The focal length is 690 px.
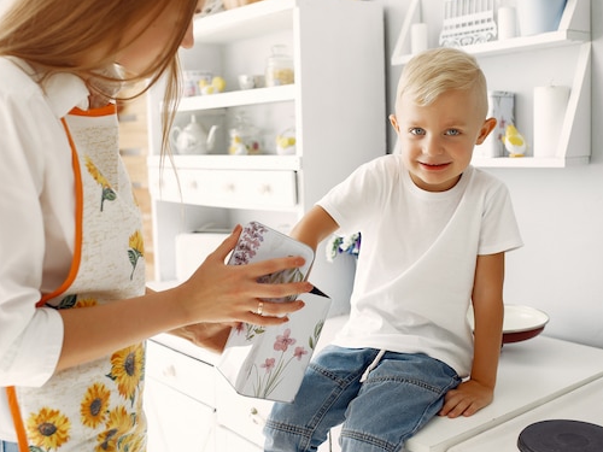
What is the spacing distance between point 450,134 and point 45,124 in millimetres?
795

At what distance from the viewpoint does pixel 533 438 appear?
3.64 ft

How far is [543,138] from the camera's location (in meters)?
1.61

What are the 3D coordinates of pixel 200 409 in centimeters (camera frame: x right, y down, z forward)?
(-27, 49, 185)

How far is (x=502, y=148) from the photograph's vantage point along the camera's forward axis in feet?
5.64

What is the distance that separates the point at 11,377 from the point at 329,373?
70cm

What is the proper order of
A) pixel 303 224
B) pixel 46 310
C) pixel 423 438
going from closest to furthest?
pixel 46 310 < pixel 423 438 < pixel 303 224

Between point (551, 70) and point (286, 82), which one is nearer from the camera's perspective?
point (551, 70)

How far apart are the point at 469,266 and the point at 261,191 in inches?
34.7

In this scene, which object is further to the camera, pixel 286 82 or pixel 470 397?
pixel 286 82

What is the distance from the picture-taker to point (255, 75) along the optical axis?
243 cm

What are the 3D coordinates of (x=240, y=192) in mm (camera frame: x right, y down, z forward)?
(-194, -107, 2197)

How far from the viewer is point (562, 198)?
1679 millimetres

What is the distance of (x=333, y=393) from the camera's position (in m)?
1.28

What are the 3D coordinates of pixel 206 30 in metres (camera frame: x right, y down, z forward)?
(-0.32, -0.66, 2.33)

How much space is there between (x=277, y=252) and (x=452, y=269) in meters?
0.48

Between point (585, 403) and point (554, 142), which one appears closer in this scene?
point (585, 403)

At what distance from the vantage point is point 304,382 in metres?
1.31

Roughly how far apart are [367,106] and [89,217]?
1360 mm

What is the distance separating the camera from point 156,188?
2.54 meters

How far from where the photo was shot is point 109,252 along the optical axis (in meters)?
0.82

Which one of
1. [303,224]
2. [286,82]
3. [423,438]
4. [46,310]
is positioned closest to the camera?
[46,310]

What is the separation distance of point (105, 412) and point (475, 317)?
0.75m
